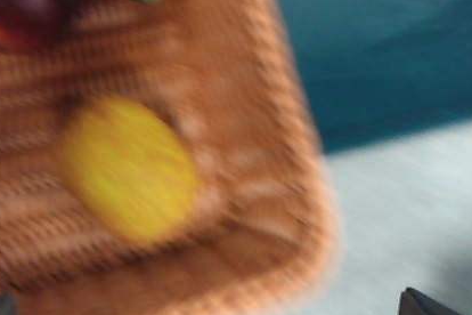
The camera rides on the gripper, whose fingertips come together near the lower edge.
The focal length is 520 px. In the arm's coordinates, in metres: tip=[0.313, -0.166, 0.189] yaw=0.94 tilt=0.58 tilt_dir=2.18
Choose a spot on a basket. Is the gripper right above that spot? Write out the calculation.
Basket: at (204, 300)
Going straight down, the gripper lands at: (161, 294)
Offset right in the image: about 0.018 m
Offset up in the image: about -0.003 m
Image right, in the arm's axes = (cos(yaw), sin(yaw)) = (cos(0.94), sin(0.94)) = (0.590, 0.808)
Image up, in the arm's axes = (-sin(yaw), cos(yaw)) = (-0.808, 0.590)
Move = offset right * image right + offset up * image up = 0.018 * (0.590, 0.808) + (-0.003) * (-0.808, 0.590) = (0.013, 0.013) m
Target = tip + move = (0.313, -0.166) + (0.013, 0.013) = (0.326, -0.153) m
Length of the move = sqrt(0.013^2 + 0.013^2) = 0.018 m
Lined up (within 0.02 m)? 0.018 < 0.02, so yes
